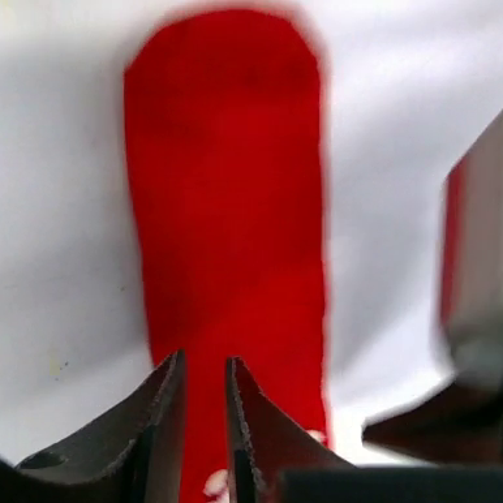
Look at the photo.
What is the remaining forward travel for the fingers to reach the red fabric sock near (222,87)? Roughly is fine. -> 9 centimeters in the pointing direction.
